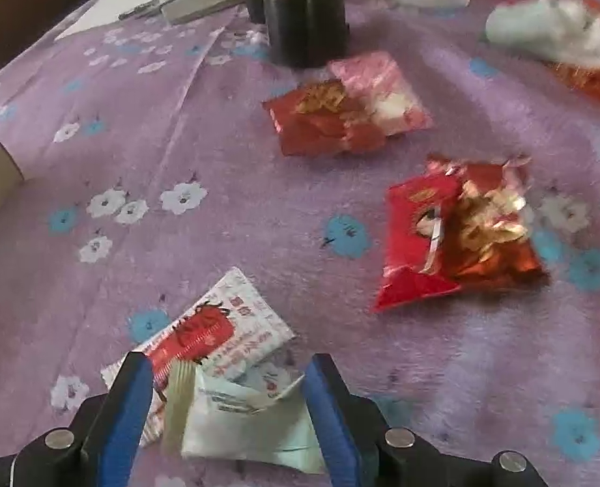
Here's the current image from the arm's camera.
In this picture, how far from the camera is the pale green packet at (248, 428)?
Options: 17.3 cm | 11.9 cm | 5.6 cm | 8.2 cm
11.9 cm
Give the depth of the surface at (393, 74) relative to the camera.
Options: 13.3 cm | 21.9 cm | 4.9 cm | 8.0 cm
21.9 cm
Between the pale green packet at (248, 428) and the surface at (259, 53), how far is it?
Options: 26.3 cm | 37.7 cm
26.3 cm
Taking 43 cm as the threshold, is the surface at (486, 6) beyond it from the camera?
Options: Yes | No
No
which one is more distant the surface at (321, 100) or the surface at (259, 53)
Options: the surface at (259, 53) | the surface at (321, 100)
the surface at (259, 53)
